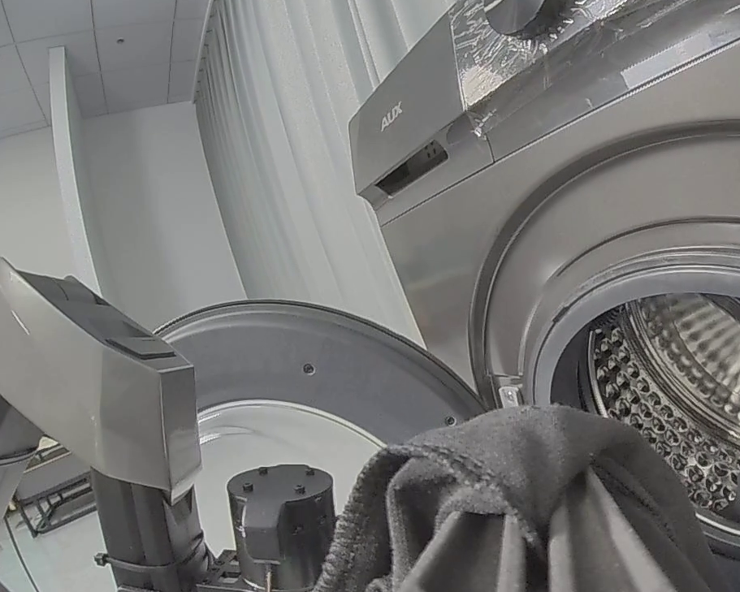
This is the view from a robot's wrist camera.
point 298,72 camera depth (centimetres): 175.7
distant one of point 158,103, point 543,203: point 158,103
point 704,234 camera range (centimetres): 16.4
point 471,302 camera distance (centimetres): 36.1
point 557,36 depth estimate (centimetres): 17.7
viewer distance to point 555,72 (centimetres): 19.2
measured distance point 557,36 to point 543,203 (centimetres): 10.9
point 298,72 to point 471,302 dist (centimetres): 174.8
